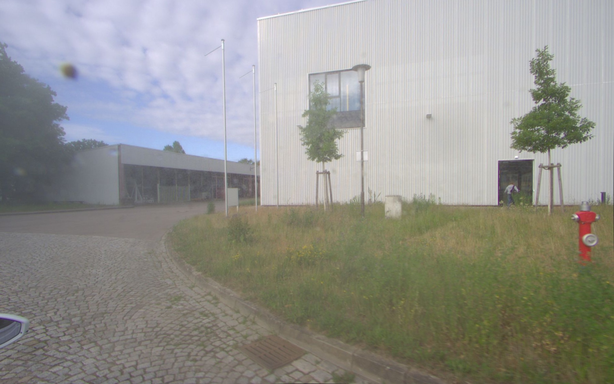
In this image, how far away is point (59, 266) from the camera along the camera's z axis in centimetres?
638

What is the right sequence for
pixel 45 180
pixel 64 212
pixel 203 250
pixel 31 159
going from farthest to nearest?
pixel 45 180, pixel 31 159, pixel 64 212, pixel 203 250

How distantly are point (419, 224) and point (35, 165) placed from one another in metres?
30.7

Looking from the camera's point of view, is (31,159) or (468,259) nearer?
(468,259)

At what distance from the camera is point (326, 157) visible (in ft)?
47.2

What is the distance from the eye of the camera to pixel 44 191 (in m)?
32.6

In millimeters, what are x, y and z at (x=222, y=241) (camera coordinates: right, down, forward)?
(-2314, 1125, 8522)

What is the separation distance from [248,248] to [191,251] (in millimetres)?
1561

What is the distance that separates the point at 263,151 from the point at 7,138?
56.7 feet

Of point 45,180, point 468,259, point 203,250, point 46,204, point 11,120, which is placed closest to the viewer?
point 468,259

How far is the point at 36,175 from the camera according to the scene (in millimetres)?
29050

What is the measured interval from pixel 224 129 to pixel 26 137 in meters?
21.0

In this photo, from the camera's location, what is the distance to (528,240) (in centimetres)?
742

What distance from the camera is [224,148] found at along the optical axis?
14778 mm

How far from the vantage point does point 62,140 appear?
112 feet

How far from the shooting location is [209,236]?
8.24 m

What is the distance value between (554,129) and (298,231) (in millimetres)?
9968

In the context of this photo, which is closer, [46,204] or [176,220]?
[176,220]

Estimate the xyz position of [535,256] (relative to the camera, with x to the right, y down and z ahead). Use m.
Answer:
(4.50, 1.10, 6.20)

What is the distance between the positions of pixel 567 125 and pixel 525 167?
14.0 meters

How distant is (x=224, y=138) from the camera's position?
14.7m

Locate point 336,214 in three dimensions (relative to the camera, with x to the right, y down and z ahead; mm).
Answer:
(1163, 635, 12312)

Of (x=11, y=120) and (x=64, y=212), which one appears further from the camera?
(x=11, y=120)
